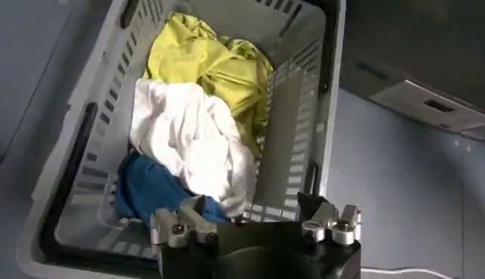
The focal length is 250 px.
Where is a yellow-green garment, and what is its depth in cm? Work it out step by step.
Position in the image: (223, 63)
Edge pixels: (160, 33), (264, 108)
Span in the image = sqrt((264 - 160)^2 + (108 - 33)^2) = 128 px
True span ≈ 28.2 cm
Distance = focal length * true span / span in the image = 250 * 28.2 / 128 = 55.1 cm
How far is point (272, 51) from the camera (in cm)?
60.5
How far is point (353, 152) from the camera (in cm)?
71.4
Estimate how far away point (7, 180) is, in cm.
44.1
